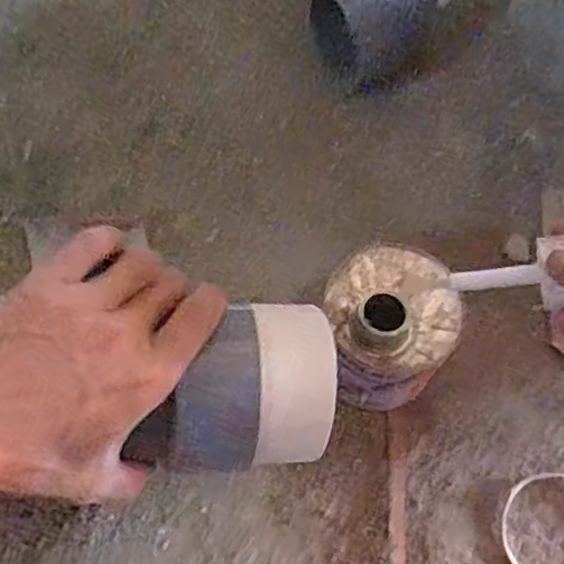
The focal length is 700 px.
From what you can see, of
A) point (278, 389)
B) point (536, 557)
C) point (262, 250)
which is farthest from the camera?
point (262, 250)

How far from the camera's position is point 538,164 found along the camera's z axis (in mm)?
665

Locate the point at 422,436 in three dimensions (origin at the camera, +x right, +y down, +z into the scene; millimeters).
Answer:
(111, 122, 544)

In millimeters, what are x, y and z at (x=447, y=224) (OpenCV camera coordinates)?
(154, -53, 648)

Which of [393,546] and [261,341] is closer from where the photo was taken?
[261,341]

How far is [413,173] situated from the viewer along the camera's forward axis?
67.1cm

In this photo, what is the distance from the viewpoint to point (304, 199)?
2.127ft

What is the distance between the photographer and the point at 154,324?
315 mm

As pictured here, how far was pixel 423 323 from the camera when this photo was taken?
0.492 m

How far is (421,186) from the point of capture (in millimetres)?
665

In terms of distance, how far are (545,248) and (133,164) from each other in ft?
1.320

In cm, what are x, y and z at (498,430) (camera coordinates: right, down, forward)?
(17.3, 11.8, 55.0)

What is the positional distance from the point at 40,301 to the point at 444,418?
35.7cm

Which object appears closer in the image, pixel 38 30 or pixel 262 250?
pixel 262 250

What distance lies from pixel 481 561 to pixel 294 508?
0.475 ft

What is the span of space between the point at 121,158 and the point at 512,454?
435 millimetres

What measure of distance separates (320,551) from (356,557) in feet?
0.088

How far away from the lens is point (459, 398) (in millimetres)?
557

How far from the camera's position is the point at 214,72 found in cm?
70.9

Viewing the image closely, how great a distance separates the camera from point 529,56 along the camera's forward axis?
0.687 metres

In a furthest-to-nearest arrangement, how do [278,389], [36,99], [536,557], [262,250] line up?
[36,99], [262,250], [536,557], [278,389]

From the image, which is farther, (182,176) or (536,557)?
(182,176)

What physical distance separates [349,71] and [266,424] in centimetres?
43.4
